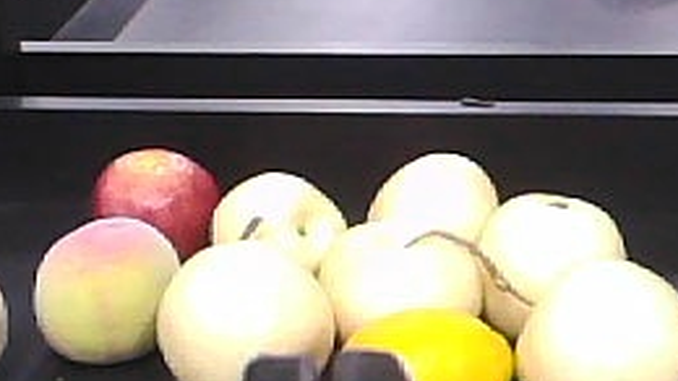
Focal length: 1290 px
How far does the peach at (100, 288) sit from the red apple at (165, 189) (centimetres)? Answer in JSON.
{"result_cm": 9.9}
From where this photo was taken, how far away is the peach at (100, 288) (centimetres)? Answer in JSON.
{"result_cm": 65.4}
